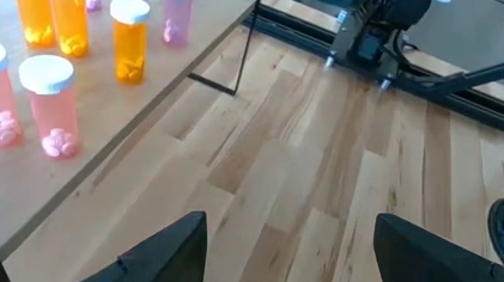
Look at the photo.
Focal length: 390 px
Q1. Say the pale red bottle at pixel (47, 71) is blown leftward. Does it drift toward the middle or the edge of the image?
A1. The edge.

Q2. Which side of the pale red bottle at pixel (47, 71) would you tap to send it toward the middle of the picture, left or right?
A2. Left.

